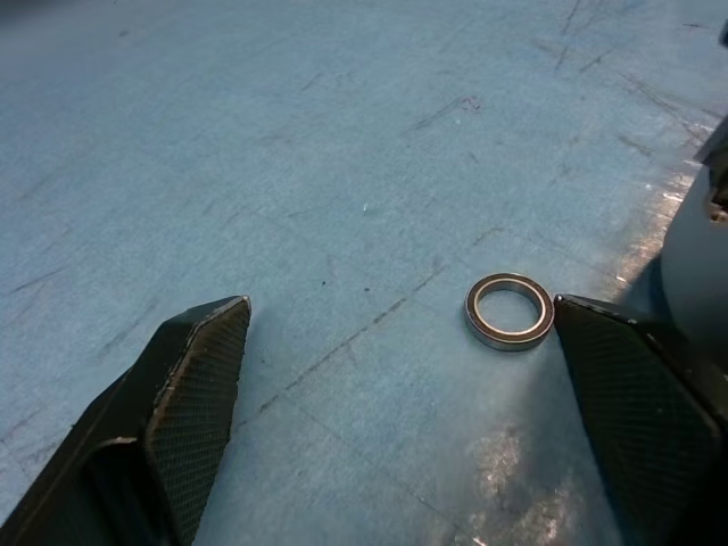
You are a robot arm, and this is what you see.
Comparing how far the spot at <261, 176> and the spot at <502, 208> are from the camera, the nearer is the spot at <502, 208>.
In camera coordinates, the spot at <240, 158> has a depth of 159 mm.
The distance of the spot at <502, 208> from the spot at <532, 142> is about 34 mm.
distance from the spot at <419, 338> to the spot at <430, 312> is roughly 8 mm
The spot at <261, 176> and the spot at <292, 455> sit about 94 mm from each other.
